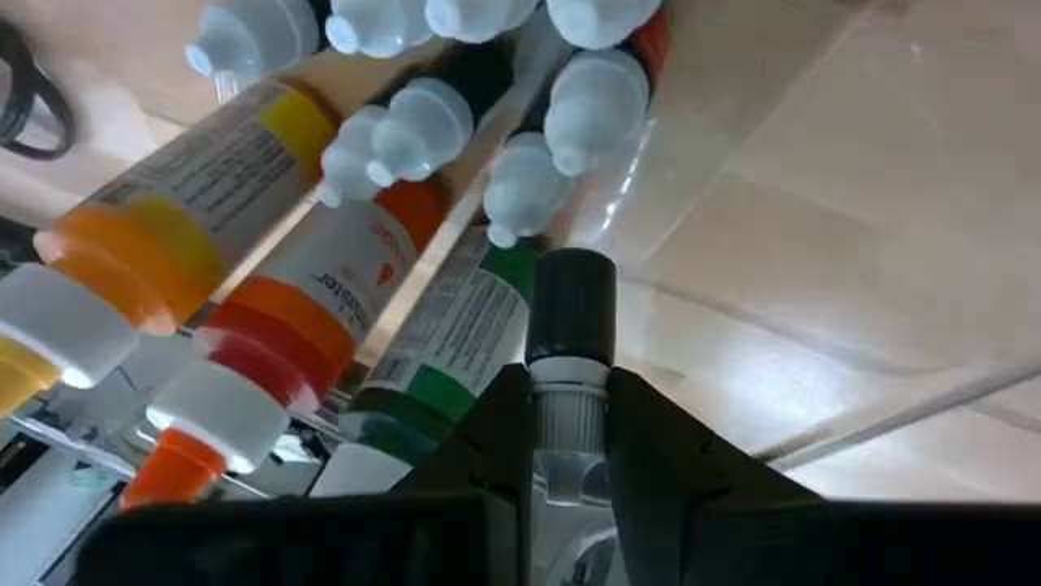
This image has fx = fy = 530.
estimated 3D distance, the white cap at 59,319 to the black cap at 576,275: 100 mm
width (the black cap at 576,275): 17 mm
